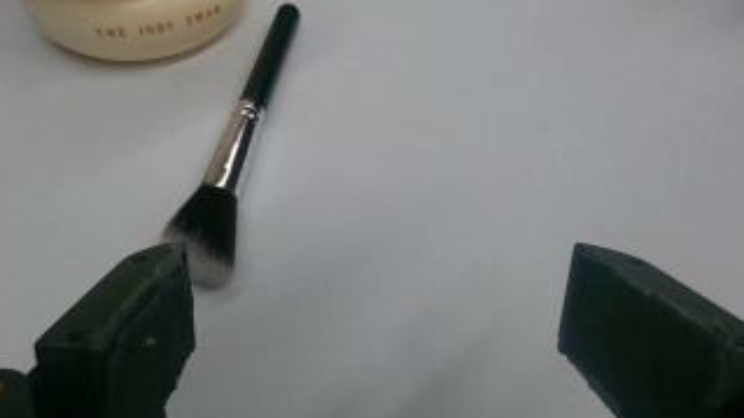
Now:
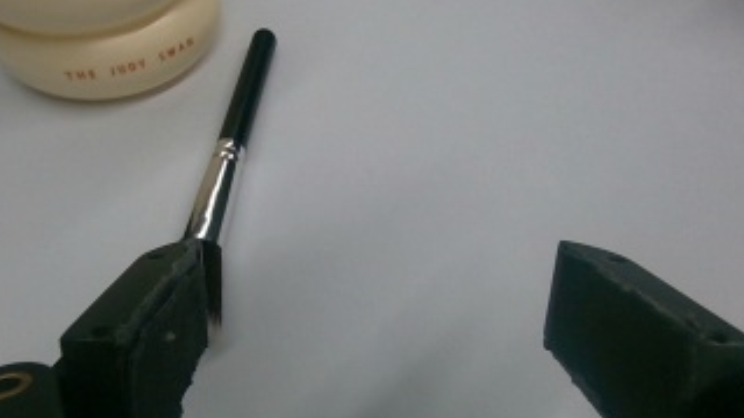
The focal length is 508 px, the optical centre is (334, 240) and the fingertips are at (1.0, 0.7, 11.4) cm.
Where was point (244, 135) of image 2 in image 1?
[264, 98]
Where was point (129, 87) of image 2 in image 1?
[156, 50]
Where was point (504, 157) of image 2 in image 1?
[517, 148]
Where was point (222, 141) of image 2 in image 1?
[243, 101]
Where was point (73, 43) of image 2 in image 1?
[105, 1]
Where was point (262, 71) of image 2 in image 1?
[285, 41]
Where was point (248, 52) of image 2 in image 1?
[272, 24]
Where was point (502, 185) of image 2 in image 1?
[514, 176]
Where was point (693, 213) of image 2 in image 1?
[702, 214]
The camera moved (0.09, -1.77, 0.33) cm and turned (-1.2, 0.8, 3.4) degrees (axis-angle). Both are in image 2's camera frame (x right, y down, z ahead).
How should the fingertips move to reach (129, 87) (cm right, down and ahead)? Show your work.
Same point in image 1: (156, 50)
Lens distortion: small
Without the rotation = (156, 50) rotated by (1.2, -0.8, -3.4) degrees = (135, 48)
Disparity in y = 48 - 87 = -39 px
Pixels from centre = 48 - 240 = -192 px
Depth = (focal length * move down - pixels from centre * move ahead) / disparity = (508 * (-1.77) - (-192) * 0.33) / (-39) = (-899.16 - (-63.36)) / (-39) = -835.8 / (-39) = 21.4 cm
Right of the camera = (x - centre x) * depth / focal length = (129 - 334) * 21.4 / 508 = -8.6 cm
Down from the camera = (y - centre y) * depth / focal length = (87 - 240) * 21.4 / 508 = -6.4 cm
Offset = (right, down, depth) - fingertips = (-8.6, -6.4, 21.4) - (1.0, 0.7, 11.4) = (-9.6, -7.1, 10.0) cm
Would the fingertips close on that exact spot? no
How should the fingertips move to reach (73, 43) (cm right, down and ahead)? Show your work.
Same point in image 1: (105, 1)
Lens distortion: small
Without the rotation = (105, 1) rotated by (1.2, -0.8, -3.4) degrees = (80, 1)
Disparity in y = 1 - 43 = -42 px
Pixels from centre = 1 - 240 = -239 px
Depth = (focal length * move down - pixels from centre * move ahead) / disparity = (508 * (-1.77) - (-239) * 0.33) / (-42) = (-899.16 - (-78.87)) / (-42) = -820.29 / (-42) = 19.5 cm
Right of the camera ~ -10.1 cm
Down from the camera ~ -7.7 cm
Offset = (right, down, depth) - fingertips = (-10.1, -7.7, 19.5) - (1.0, 0.7, 11.4) = (-11.1, -8.4, 8.1) cm
Would the fingertips close on that exact spot? no
